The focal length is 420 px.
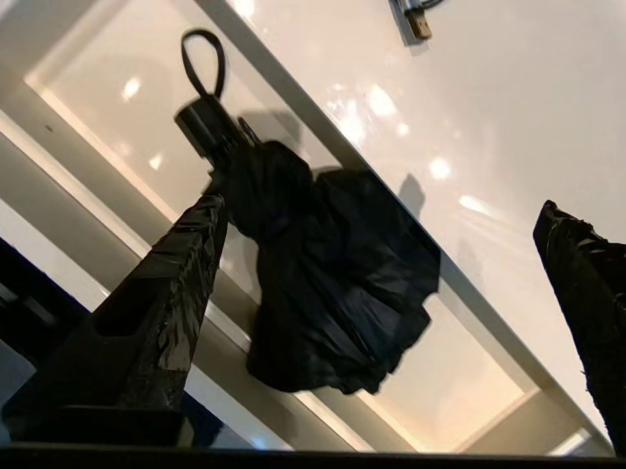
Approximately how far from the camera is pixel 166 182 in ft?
1.21

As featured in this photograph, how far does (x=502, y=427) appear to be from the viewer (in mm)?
430

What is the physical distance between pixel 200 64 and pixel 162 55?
3.1 cm

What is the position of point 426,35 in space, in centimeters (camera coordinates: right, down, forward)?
(5.9, -10.3, 21.3)

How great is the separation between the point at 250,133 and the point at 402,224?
0.14 m

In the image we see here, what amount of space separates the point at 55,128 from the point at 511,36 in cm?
32.9

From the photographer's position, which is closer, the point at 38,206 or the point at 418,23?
the point at 418,23

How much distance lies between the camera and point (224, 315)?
1.086 ft

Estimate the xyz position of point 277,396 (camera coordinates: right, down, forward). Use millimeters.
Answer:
(-27, 124, 323)

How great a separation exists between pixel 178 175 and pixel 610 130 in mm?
319

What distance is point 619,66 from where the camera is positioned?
0.23 m

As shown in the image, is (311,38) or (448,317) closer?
(311,38)

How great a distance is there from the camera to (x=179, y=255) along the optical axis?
0.10m

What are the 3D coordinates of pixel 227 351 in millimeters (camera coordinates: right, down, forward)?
(-63, 87, 318)

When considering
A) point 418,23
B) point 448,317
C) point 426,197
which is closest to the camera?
point 418,23

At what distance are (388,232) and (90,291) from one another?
20.0 cm

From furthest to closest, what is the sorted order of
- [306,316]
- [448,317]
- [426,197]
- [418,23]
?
1. [448,317]
2. [306,316]
3. [426,197]
4. [418,23]

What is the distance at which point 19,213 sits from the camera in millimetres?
257

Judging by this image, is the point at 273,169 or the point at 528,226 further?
the point at 273,169

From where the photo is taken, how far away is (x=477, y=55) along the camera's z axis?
0.749 ft

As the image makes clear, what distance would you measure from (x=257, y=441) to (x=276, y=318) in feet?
0.28

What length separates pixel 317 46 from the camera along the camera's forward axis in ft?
0.74

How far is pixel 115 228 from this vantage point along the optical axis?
1.032ft
